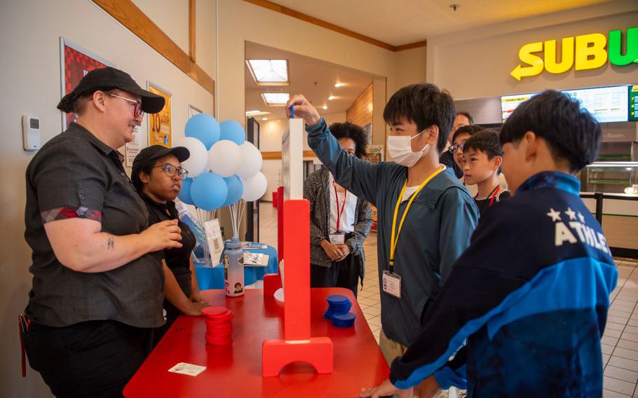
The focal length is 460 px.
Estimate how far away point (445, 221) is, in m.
1.359
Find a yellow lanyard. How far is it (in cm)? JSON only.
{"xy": [409, 204], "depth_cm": 146.3}
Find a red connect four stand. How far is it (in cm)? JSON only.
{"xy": [295, 297], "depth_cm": 121.8}
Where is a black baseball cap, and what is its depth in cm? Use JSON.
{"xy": [111, 83], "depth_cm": 141.0}
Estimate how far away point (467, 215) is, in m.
1.365
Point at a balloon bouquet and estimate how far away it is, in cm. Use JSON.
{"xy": [220, 168], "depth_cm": 300.0}
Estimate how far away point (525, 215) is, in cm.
91.2
